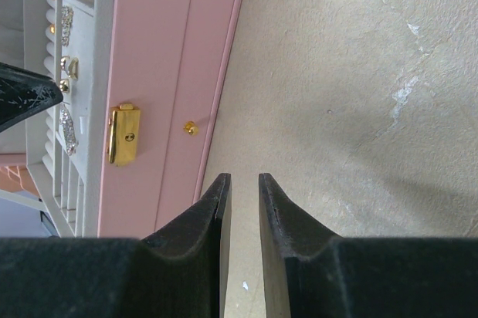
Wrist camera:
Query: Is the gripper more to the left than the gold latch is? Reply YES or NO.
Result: NO
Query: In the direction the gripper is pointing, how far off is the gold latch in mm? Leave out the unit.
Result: 40
